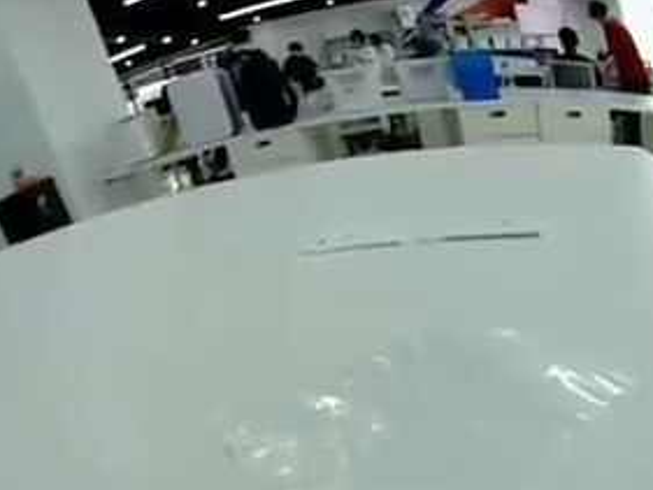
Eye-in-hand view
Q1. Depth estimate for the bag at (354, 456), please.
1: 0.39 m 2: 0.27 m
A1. 2

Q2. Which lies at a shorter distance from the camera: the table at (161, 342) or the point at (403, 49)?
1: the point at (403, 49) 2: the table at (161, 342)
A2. 2

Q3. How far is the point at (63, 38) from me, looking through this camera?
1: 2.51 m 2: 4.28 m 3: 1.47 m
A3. 1

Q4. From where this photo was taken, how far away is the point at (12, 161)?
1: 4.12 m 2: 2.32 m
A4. 2

